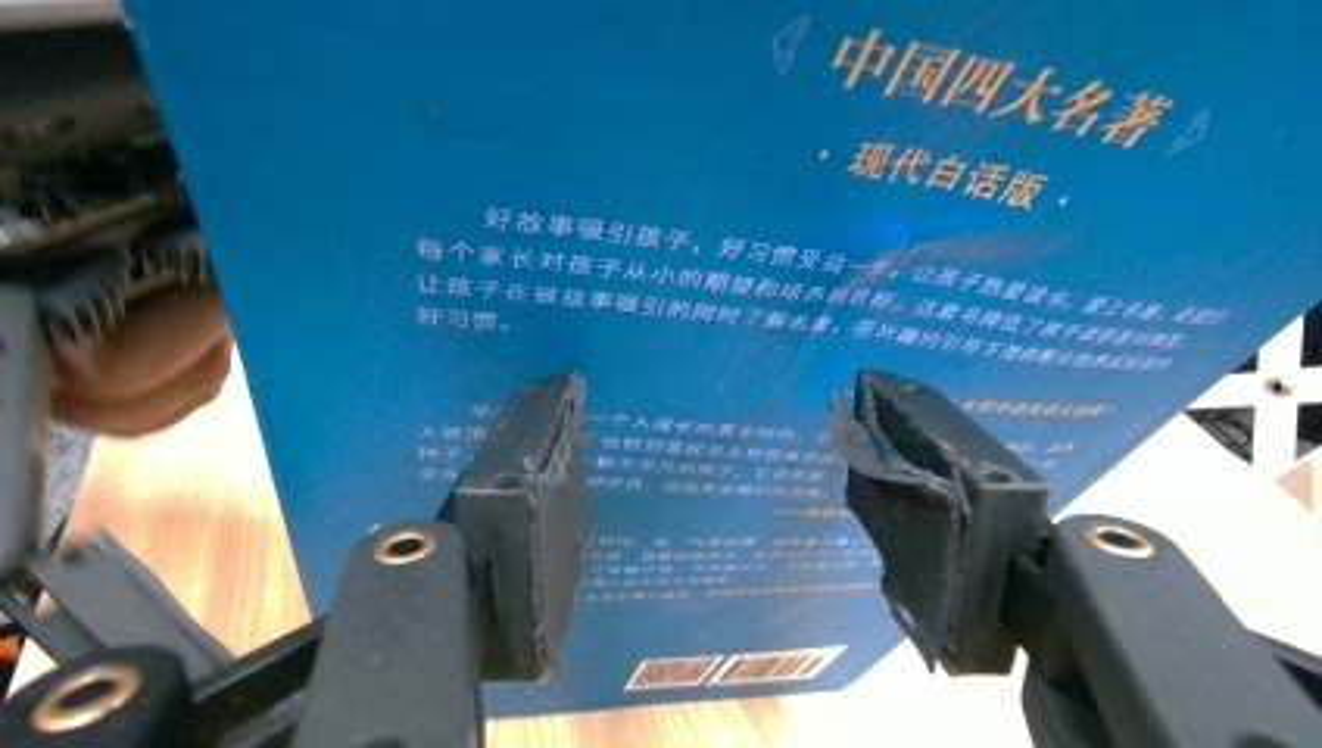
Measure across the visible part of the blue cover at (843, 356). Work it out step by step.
True size ≈ 18.5 cm
Endpoints: (244, 356), (1242, 356)
Apparent size = 1242 − 244 = 998 px
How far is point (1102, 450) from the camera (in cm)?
15.1
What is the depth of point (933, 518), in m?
0.077
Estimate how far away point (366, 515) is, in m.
0.118
